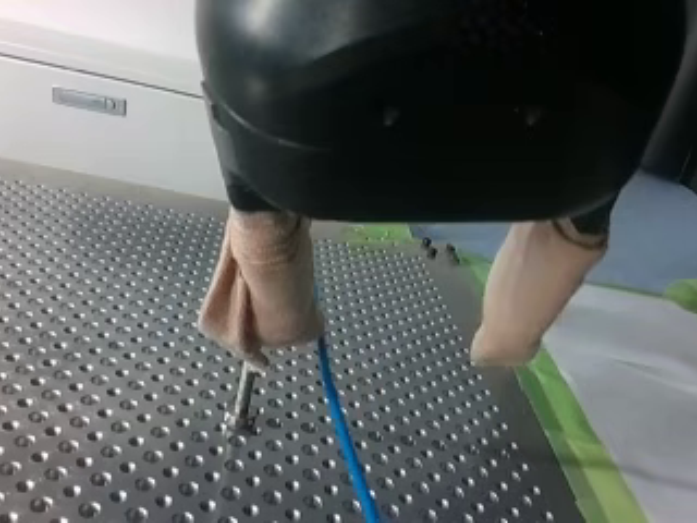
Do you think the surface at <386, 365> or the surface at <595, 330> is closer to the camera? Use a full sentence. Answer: Between the surface at <386, 365> and the surface at <595, 330>, the one that comes first in depth is the surface at <386, 365>.
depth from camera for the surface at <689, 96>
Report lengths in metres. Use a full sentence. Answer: Along the camera's viewing axis, the surface at <689, 96> is 1.138 metres out.
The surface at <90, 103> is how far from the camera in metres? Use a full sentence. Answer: The estimated depth of the surface at <90, 103> from the camera is 1.103 metres.
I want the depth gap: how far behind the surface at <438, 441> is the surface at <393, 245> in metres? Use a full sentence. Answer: Taking the surface at <438, 441> as the reference, the surface at <393, 245> is farther away by 0.331 metres.
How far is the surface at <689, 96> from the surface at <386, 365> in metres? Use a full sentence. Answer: Going straight from the surface at <689, 96> to the surface at <386, 365> covers 0.942 metres.
